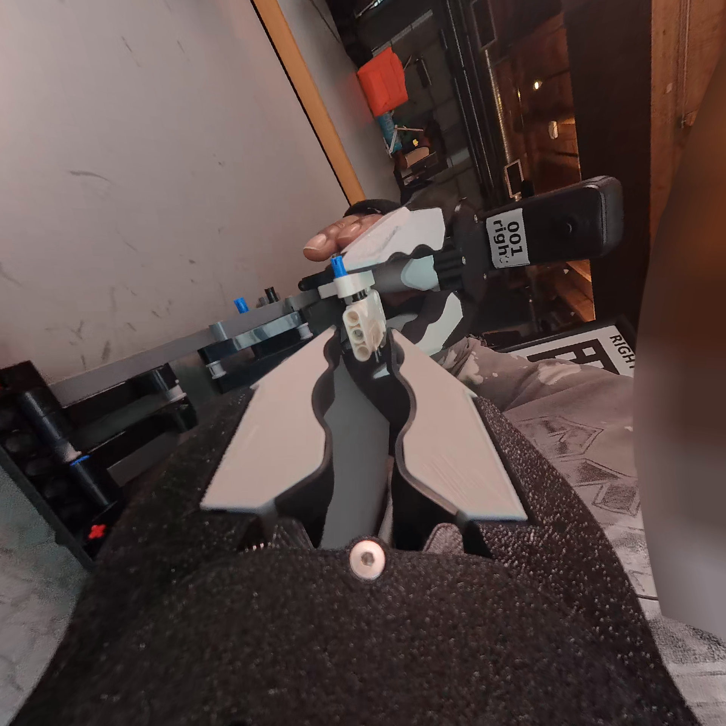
Estimate the true distance between the spot at pixel (169, 509) and the small white connector block seen at (363, 328). In millimeters, please. Just the number.
=> 93
For this image, is the small white connector block seen at (363, 328) less than 290 millimeters away from the camera?
=> yes
How far back from the lens is the spot at pixel (653, 186) in millimeters? Just the number.
=> 3074
I want to know how far the blue pin seen at (337, 267) is from the camera. In millimeters, please. Just the number.
=> 133
